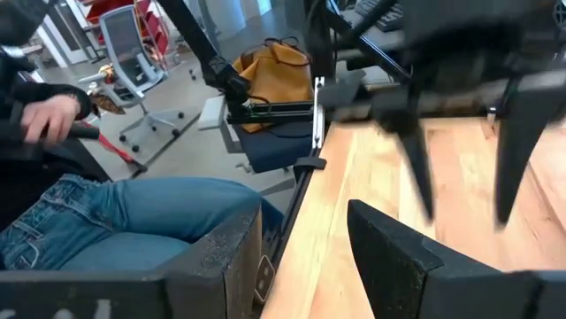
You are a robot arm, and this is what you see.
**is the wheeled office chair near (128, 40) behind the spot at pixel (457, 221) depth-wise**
yes

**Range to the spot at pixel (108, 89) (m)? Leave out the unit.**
2.37

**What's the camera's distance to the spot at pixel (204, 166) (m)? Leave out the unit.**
2.17

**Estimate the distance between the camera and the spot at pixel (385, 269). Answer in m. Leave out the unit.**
0.08

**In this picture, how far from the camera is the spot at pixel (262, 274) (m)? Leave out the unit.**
0.34

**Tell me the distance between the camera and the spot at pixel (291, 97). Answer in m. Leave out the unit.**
1.29

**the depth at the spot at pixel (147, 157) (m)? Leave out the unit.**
2.46

